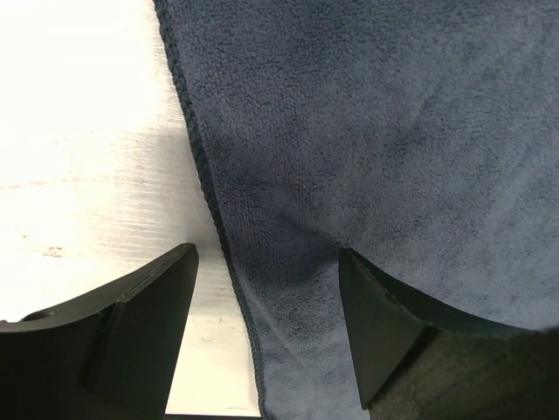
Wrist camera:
[request] how far ahead of the gripper tips is the towel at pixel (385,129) along its axis
[reply] 0.9 inches.
[request] What side-to-side motion aligns the claw with the towel?
[reply] Right by 1.7 inches.
